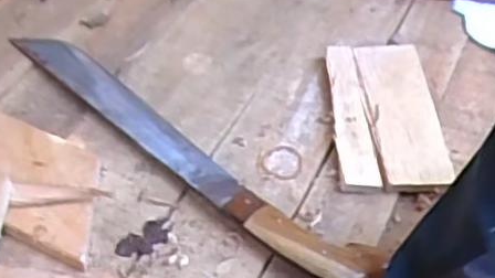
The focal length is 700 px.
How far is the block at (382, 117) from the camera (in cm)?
66.9
